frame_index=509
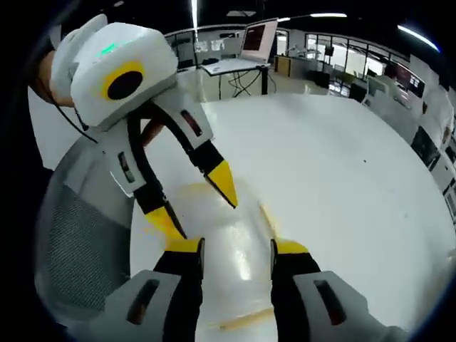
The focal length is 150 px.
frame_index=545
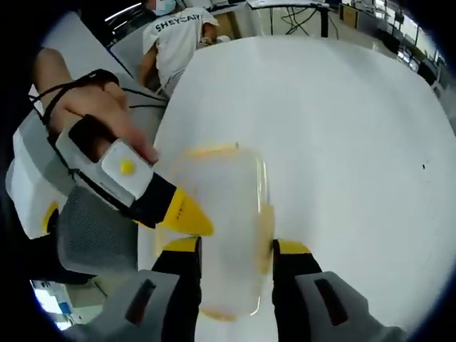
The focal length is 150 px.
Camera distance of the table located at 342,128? It's 19.4 centimeters away.
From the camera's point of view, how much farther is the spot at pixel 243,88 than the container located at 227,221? My estimate is 7.3 centimeters.
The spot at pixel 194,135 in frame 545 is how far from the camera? 26.4 centimeters or so.
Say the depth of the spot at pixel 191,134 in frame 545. Depth: 26.7 centimeters.
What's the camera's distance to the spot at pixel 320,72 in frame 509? Around 329.7 centimeters.
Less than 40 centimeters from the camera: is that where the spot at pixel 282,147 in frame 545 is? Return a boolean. True
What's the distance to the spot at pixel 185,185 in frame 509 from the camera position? It's roughly 29.5 centimeters from the lens.
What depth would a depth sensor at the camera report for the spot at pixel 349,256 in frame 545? It's 13.7 centimeters away.
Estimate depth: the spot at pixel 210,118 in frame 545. Its depth is about 26.8 centimeters.
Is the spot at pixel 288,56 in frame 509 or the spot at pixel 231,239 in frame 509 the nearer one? Going with the spot at pixel 231,239 in frame 509.
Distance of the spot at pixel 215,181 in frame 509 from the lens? About 13.1 centimeters from the camera.
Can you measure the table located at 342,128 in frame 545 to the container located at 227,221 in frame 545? Best guess: 23.5 centimeters.
